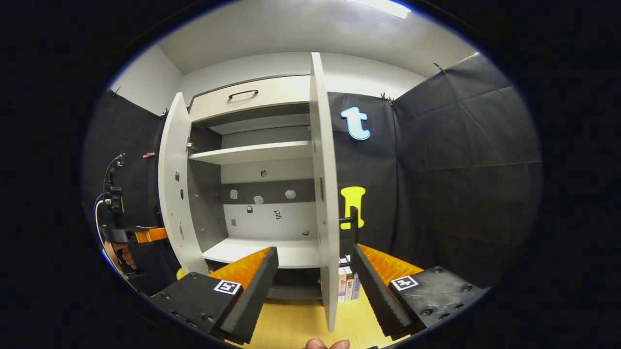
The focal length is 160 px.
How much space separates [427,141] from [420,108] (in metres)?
0.28

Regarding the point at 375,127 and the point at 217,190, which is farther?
the point at 375,127

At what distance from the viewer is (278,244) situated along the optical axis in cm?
65.9

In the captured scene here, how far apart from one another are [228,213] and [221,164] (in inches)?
11.52

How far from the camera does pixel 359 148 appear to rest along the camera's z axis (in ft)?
3.23

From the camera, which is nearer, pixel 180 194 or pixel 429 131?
pixel 180 194

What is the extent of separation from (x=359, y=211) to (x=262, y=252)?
35.63 inches

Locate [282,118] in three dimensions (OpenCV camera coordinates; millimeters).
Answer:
(-124, -284, 605)

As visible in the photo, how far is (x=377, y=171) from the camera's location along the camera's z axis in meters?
0.98

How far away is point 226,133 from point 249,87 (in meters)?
0.34

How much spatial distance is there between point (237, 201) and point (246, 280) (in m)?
0.74

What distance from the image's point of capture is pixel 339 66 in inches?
43.13

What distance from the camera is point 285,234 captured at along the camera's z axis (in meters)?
0.75

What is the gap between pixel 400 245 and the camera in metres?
0.89

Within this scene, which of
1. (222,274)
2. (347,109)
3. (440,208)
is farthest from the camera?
(347,109)

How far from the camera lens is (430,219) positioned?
26.92 inches

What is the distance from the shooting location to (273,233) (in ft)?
2.45

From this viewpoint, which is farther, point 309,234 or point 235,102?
point 309,234

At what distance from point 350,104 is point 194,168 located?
3.598ft

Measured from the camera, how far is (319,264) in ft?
1.51

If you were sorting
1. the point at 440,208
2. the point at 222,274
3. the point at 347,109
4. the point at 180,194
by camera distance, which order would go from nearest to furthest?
1. the point at 222,274
2. the point at 180,194
3. the point at 440,208
4. the point at 347,109

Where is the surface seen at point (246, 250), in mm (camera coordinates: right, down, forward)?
(-277, 352, 558)

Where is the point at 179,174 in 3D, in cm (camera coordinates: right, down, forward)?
(-43.0, -1.5, 37.3)
